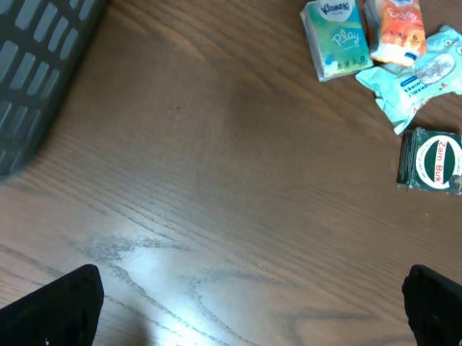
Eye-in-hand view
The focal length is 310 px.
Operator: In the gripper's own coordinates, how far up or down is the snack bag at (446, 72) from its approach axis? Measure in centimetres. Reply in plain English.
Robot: The up/down move of the end effector in its own frame that lines it up with the snack bag at (446, 72) is 2.7 centimetres up.
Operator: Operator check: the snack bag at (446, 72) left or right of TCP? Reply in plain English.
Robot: Compared with the jaws, the snack bag at (446, 72) is off to the right.
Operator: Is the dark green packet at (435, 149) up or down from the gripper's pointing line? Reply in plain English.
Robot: In gripper coordinates, the vertical direction toward the dark green packet at (435, 149) is down.
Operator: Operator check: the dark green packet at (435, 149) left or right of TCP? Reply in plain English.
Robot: Compared with the jaws, the dark green packet at (435, 149) is off to the right.
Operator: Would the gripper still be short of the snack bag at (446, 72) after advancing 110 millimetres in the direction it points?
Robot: yep
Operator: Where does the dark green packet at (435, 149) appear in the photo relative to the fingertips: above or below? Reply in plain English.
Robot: The dark green packet at (435, 149) appears above the fingertips in the photo.
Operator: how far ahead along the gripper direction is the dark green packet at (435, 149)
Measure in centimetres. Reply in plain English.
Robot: The remaining forward travel before the fingers are even with the dark green packet at (435, 149) is 23.0 centimetres.
